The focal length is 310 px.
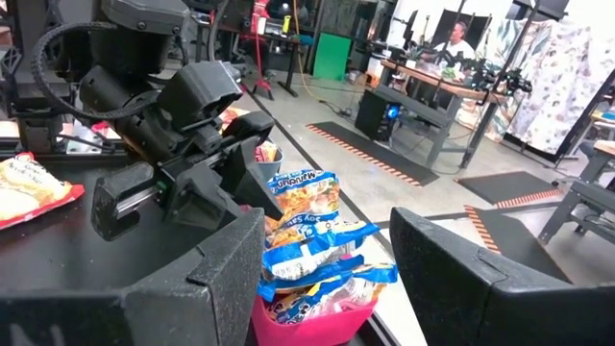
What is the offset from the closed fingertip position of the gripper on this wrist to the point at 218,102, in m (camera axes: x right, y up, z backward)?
(-0.080, 0.073, -0.139)

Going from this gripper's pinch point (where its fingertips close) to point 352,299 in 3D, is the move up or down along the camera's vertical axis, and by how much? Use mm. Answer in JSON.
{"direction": "down", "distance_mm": 111}

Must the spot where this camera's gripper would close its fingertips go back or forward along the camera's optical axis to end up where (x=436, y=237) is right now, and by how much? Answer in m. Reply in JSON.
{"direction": "back", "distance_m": 0.028}

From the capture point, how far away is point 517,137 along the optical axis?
4636 mm

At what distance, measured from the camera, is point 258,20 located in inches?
166.83

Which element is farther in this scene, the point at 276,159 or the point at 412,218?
the point at 276,159

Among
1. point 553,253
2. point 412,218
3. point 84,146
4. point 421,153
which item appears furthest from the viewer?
point 421,153

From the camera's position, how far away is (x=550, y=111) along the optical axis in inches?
167.67

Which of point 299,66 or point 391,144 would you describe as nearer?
point 391,144

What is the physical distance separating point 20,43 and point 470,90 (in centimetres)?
328.7

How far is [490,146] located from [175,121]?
5.022 meters

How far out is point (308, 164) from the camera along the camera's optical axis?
2748 mm

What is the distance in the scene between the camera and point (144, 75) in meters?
0.262

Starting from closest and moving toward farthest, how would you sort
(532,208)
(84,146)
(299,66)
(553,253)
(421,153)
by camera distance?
(84,146), (553,253), (532,208), (421,153), (299,66)

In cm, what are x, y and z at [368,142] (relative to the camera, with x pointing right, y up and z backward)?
(69.7, 31.4, -353.3)

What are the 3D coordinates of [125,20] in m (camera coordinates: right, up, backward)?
(-0.130, 0.108, -0.223)

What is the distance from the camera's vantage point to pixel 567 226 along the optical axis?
8.996 feet

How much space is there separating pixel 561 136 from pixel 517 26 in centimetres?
166.9

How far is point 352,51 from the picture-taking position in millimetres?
5730

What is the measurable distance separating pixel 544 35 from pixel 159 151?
18.088 feet

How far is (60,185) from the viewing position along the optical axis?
0.427m

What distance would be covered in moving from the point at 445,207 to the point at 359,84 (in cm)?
394.7

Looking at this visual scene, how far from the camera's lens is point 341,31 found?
5.320 meters

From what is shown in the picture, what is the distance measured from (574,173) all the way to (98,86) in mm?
5387

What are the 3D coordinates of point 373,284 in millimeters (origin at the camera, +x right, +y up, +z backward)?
(69, -118, -325)

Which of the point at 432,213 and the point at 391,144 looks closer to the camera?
the point at 432,213

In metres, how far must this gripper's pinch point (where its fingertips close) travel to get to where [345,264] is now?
0.239
